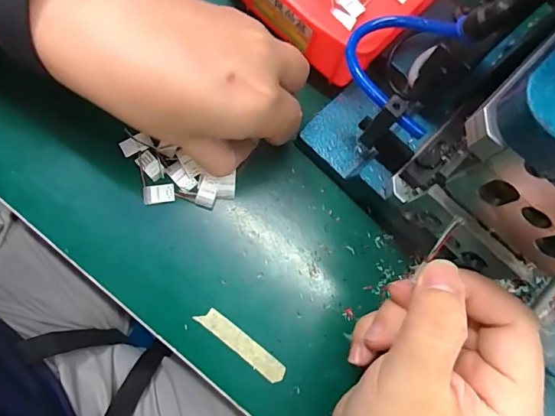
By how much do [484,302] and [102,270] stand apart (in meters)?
0.215

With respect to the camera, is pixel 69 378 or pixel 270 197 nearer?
pixel 270 197

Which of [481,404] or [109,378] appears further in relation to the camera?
[109,378]

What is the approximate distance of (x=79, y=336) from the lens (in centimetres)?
43.5

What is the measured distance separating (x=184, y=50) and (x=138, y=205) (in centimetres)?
12.3

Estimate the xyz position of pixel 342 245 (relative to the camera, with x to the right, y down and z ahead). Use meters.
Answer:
(0.042, 0.024, 0.282)

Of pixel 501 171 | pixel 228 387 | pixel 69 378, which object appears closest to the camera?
pixel 501 171

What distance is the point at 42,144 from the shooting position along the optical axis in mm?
279

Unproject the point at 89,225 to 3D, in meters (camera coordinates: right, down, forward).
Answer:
(-0.121, 0.012, 0.269)

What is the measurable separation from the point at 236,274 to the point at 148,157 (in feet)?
0.318

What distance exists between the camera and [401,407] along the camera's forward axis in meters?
0.176

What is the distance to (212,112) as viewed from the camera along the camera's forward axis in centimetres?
19.9

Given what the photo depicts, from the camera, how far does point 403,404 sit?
0.176 m

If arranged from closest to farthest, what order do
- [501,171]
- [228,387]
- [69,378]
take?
[501,171] → [228,387] → [69,378]

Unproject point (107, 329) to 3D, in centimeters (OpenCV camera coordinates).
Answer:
(-19.8, 14.1, 48.8)

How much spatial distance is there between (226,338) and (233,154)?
11.4 centimetres

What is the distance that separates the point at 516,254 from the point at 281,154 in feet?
0.484

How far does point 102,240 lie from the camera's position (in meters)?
0.269

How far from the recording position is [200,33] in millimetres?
193

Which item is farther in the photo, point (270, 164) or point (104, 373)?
point (104, 373)

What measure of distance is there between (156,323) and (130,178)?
0.314 feet

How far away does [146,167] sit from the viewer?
0.280 metres

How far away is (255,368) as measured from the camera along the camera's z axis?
26.4 centimetres
